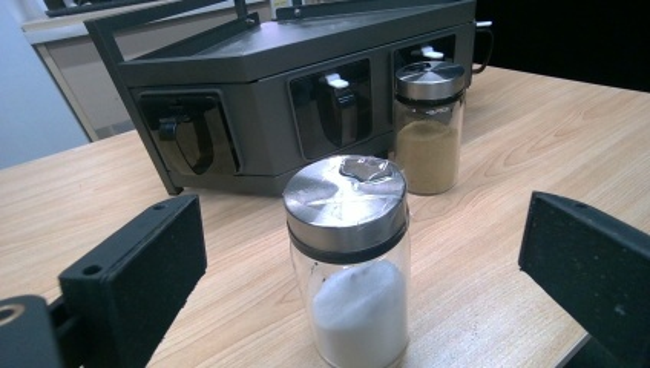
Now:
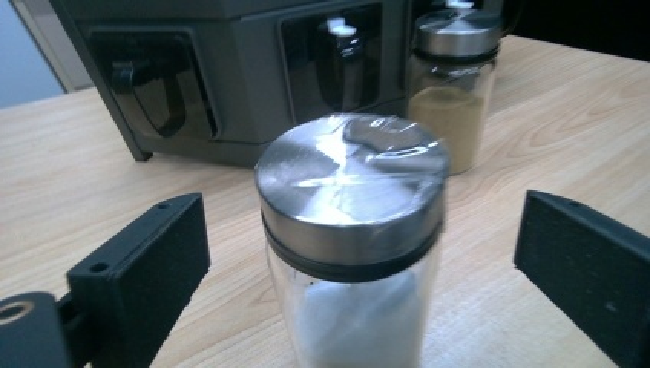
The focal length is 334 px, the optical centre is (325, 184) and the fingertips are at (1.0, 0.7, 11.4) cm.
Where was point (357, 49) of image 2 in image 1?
[351, 97]
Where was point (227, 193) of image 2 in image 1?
[250, 218]
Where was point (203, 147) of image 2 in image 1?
[227, 181]
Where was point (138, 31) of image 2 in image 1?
[178, 93]
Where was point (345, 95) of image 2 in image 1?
[343, 133]
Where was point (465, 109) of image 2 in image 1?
[441, 140]
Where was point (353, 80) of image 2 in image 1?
[349, 121]
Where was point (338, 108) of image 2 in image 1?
[338, 143]
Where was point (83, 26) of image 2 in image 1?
[134, 91]
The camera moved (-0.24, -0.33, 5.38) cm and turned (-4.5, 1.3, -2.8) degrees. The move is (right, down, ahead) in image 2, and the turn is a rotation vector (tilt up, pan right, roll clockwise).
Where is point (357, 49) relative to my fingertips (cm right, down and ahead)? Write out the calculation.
In image 1: (351, 97)
Lens distortion: small
Corrected for the turn = (351, 97) rotated by (4.5, -1.3, 2.8) degrees = (349, 70)
Parallax in y = 70 - 49 = 21 px
Pixels from centre = 70 - 184 = -114 px
Depth = (focal length · move down - pixels from centre · move ahead) / parallax = (334 · (-0.33) - (-114) · 5.38) / 21 = (-110.22 - (-613.32)) / 21 = 503.1 / 21 = 24.0 cm
Right of the camera = (x - centre x) · depth / focal length = (357 - 325) · 24.0 / 334 = 2.3 cm
Down from the camera = (y - centre y) · depth / focal length = (49 - 184) · 24.0 / 334 = -9.7 cm
From the fingertips = (right, down, depth) - fingertips = (2.3, -9.7, 24.0) - (1.0, 0.7, 11.4) = (1.3, -10.4, 12.6) cm
Between the fingers? no
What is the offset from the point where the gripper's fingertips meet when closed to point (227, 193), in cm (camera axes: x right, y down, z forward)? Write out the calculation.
In image 1: (250, 218)
Lens distortion: small
Corrected for the turn = (250, 218) rotated by (4.5, -1.3, 2.8) degrees = (241, 188)
Parallax in x = 241 - 227 = 14 px
Pixels from centre = 241 - 325 = -84 px
Depth = (focal length · move right - pixels from centre · move ahead) / parallax = (334 · (-0.24) - (-84) · 5.38) / 14 = (-80.16 - (-451.92)) / 14 = 371.76 / 14 = 26.6 cm
Right of the camera = (x - centre x) · depth / focal length = (227 - 325) · 26.6 / 334 = -7.8 cm
Down from the camera = (y - centre y) · depth / focal length = (193 - 184) · 26.6 / 334 = 0.7 cm
From the fingertips = (right, down, depth) - fingertips = (-7.8, 0.7, 26.6) - (1.0, 0.7, 11.4) = (-8.8, 0.0, 15.2) cm
Between the fingers? no
